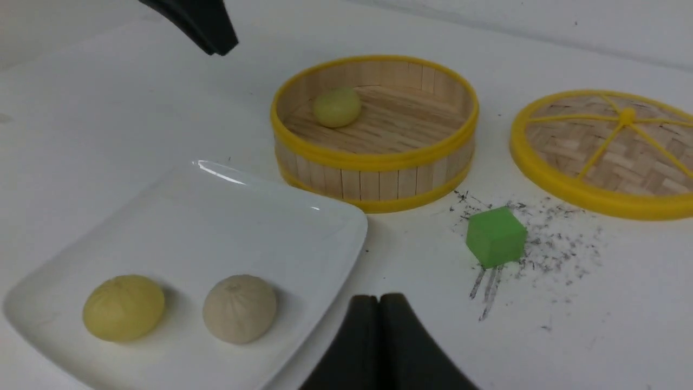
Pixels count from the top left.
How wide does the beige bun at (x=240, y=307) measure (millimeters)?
55 millimeters
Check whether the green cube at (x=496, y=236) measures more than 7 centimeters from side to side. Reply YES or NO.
NO
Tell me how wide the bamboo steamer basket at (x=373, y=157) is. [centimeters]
19.8 centimeters
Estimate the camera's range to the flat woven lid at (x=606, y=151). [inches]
19.3 inches
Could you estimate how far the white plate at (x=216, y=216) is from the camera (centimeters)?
48.6 centimeters
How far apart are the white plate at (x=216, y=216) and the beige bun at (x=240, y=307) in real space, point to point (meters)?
0.155 meters
